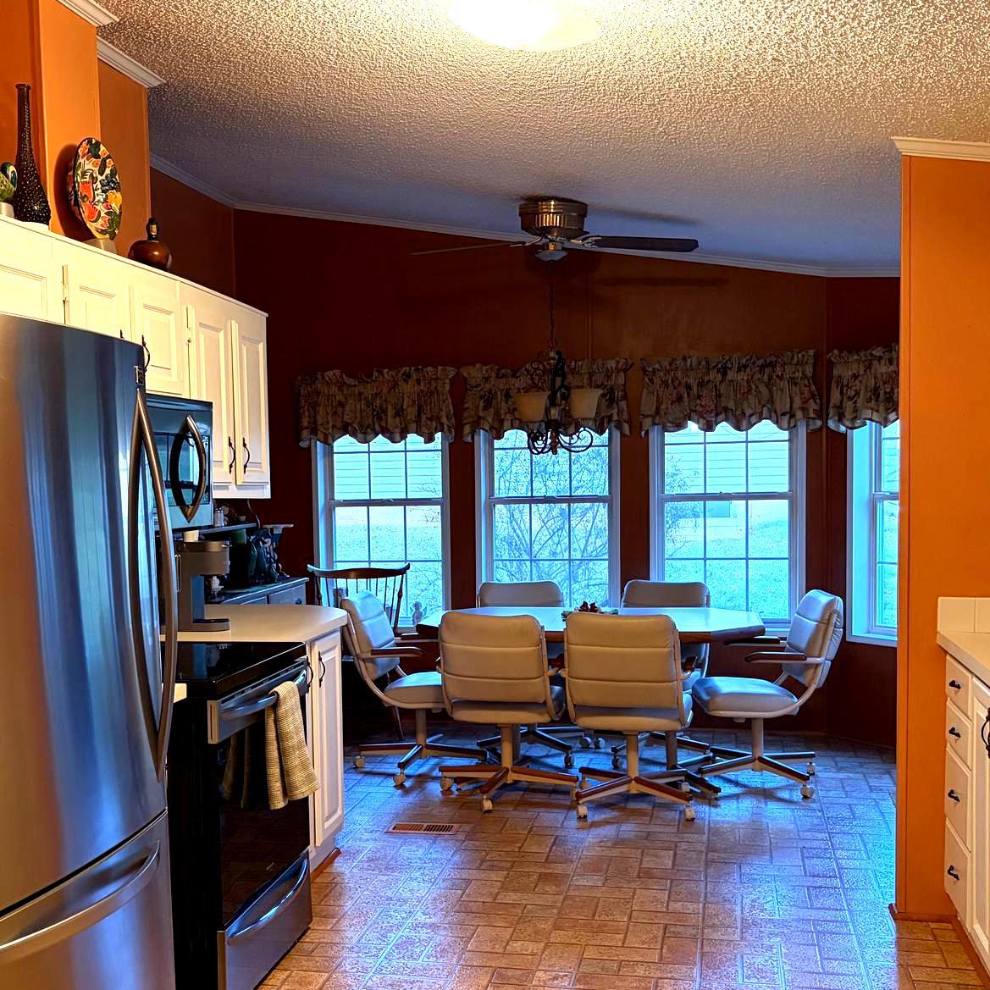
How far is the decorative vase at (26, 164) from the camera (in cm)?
342.2
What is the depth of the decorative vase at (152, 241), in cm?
405.2
